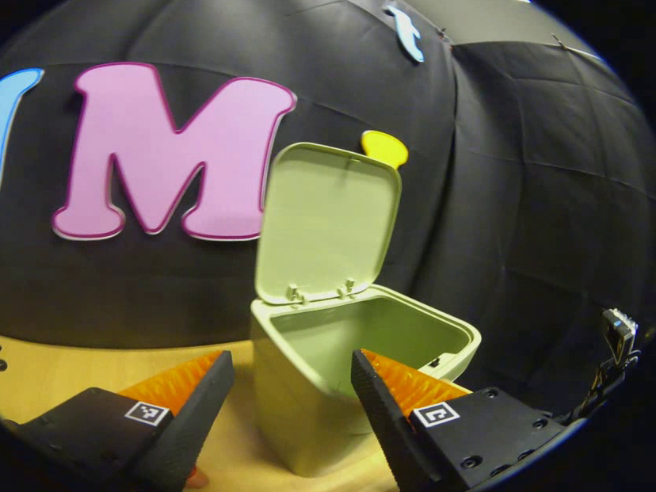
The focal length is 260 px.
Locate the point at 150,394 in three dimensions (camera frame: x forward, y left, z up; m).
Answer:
(0.073, 0.075, -0.077)

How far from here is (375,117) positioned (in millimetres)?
529

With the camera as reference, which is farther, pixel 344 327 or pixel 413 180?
pixel 413 180

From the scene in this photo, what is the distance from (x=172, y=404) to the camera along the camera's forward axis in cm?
7.1

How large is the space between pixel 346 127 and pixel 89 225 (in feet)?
1.707

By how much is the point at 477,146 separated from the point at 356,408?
3.133 ft

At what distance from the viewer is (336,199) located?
1.000ft

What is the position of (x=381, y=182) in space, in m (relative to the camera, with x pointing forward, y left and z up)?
(0.344, -0.078, 0.101)

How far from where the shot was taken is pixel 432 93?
2.163ft

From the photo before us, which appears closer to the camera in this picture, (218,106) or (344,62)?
(218,106)

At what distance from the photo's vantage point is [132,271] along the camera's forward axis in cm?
31.2

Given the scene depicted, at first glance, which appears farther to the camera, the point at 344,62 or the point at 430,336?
the point at 344,62

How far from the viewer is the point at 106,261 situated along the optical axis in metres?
0.278

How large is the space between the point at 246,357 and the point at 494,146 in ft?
3.450

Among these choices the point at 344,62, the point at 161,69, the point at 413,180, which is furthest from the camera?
the point at 413,180

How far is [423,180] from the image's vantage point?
28.65 inches

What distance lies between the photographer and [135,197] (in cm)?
27.9

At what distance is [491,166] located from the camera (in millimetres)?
712

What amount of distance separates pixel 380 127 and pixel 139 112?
515 mm

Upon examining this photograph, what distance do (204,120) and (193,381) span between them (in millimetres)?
380

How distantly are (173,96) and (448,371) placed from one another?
0.507 meters

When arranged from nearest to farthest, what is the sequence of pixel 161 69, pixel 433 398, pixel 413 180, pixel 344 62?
pixel 433 398 → pixel 161 69 → pixel 344 62 → pixel 413 180

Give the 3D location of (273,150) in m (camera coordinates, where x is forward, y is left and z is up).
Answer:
(0.402, 0.090, 0.187)
